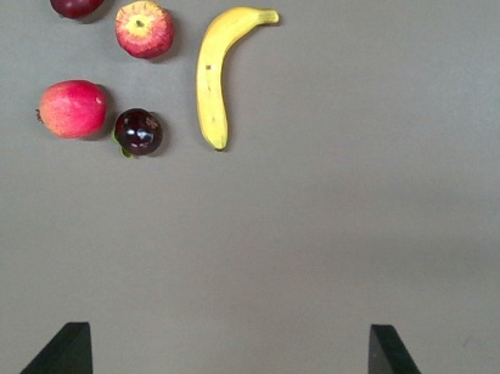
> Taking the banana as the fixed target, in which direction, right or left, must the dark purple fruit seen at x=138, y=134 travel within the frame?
right
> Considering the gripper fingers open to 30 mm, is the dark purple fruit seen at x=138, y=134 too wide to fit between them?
yes
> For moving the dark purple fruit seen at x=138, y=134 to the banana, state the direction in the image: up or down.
up
